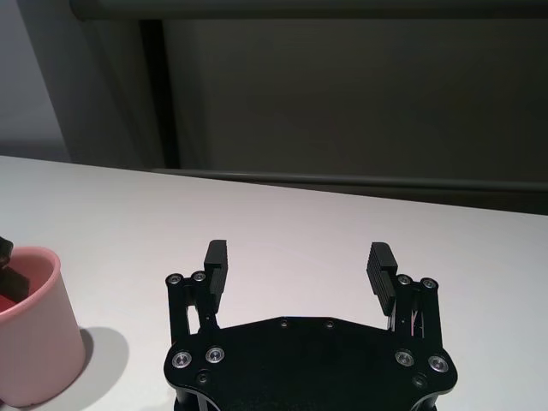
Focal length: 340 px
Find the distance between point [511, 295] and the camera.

29.4 centimetres

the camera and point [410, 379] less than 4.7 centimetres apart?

no

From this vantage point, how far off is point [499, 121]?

84.1 centimetres

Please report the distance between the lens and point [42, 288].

19.3 centimetres

